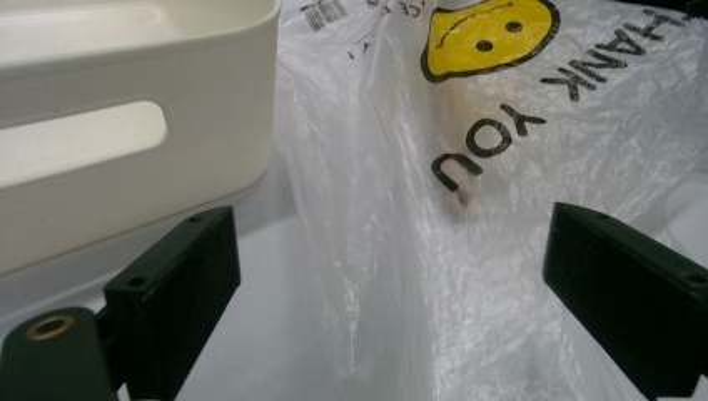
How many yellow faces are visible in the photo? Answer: One yellow face.
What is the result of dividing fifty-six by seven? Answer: Fifty-six divided by seven is eight.
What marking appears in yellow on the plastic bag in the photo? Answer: A yellow smiley face with a black outline is printed on the bag.
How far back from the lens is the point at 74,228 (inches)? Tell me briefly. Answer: The point at 74,228 appears at a camera distance of 6.2 inches.
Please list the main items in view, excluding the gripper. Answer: A white container and a plastic bag.
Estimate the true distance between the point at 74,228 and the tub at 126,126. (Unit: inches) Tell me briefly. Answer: Going straight from the point at 74,228 to the tub at 126,126 covers 3.8 inches.
